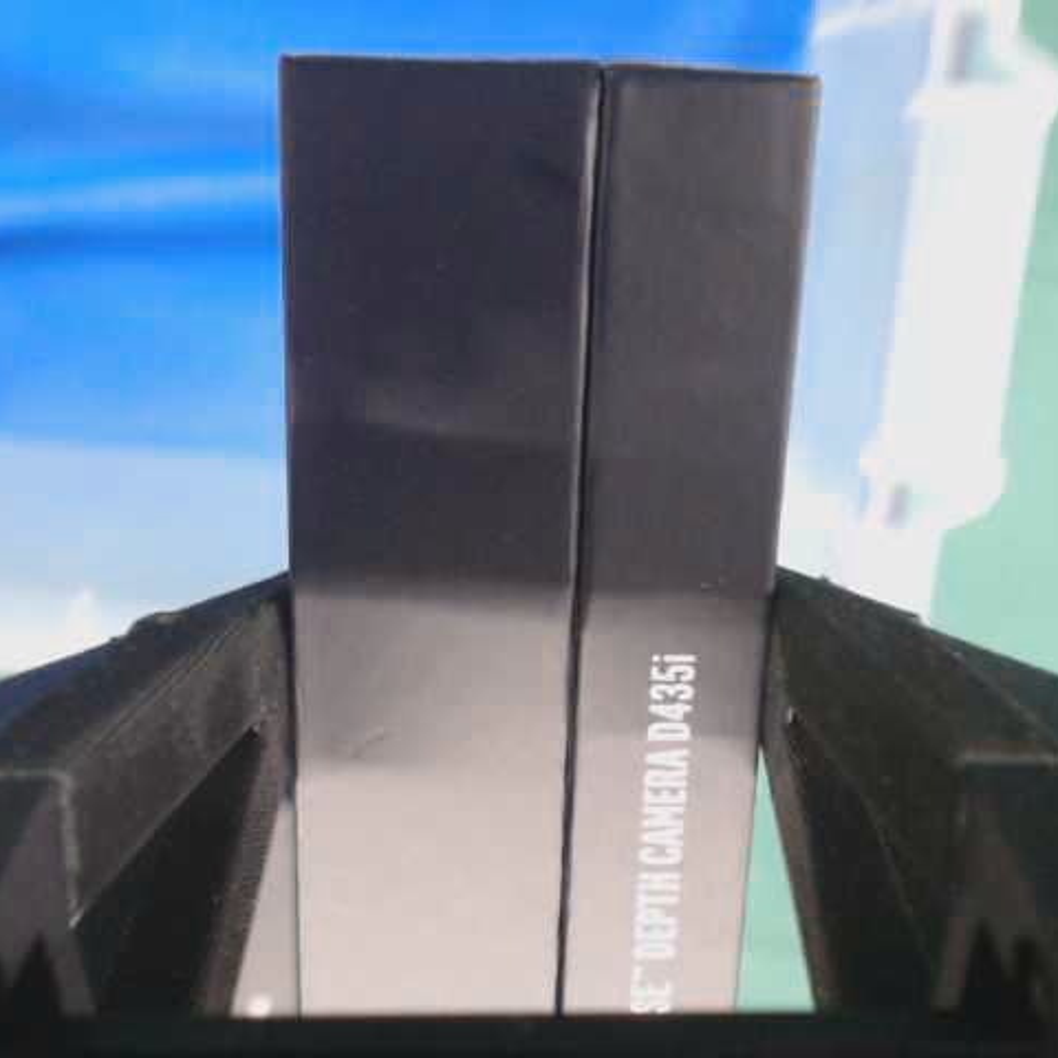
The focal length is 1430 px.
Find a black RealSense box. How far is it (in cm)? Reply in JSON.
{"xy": [545, 254], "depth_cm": 12.7}
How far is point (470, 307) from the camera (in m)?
0.13
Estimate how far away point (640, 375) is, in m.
0.13
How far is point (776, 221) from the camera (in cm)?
13.1
